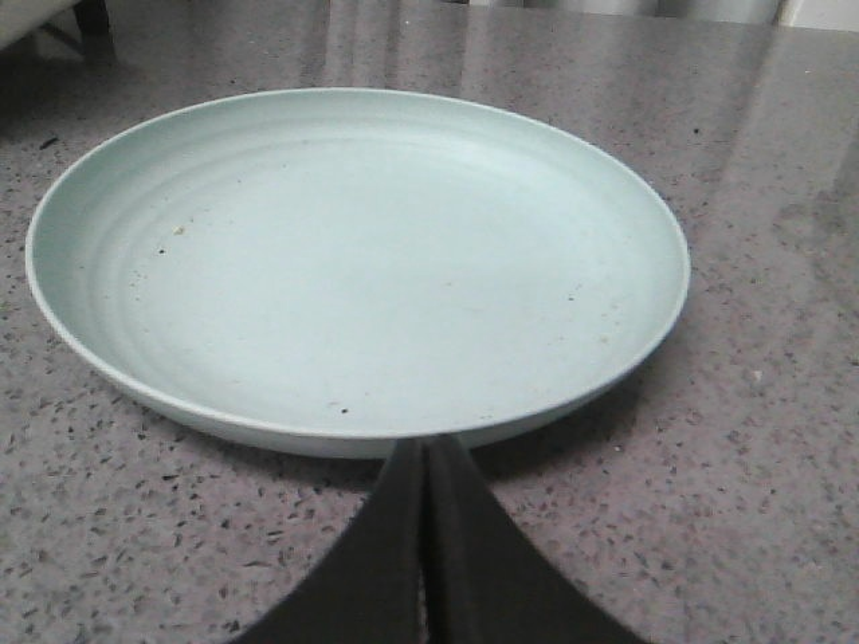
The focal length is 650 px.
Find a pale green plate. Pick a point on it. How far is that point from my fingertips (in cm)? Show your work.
Where the fingertips would meet: at (438, 486), depth ≈ 11.7 cm
Pale green plate: at (356, 254), depth ≈ 23.7 cm
Forward = object depth − fingertip depth = 23.7 − 11.7 = 12.0 cm
Right of the fingertips ≈ -2.9 cm
Down from the fingertips ≈ -5.1 cm
Straight-line distance = √(forward² + right² + down²) = √(12.0² + (-2.9)² + (-5.1)²) = 13.4 cm
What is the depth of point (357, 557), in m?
0.077
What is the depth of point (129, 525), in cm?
15.0
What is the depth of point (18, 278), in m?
0.218
